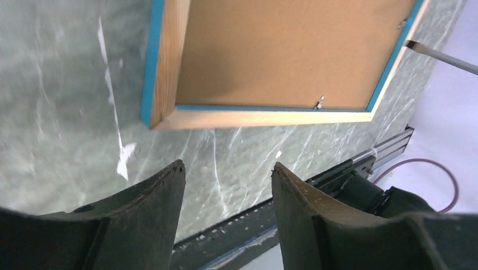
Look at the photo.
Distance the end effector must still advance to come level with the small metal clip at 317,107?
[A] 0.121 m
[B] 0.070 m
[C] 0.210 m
[A] 0.121 m
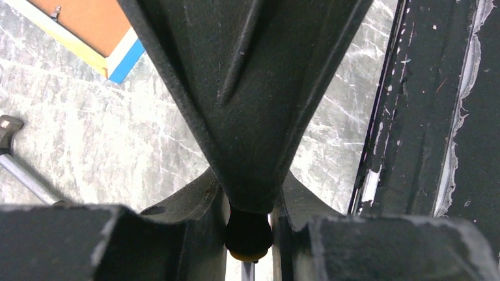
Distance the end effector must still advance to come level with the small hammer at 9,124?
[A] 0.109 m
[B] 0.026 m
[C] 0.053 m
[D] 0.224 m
[A] 0.109 m
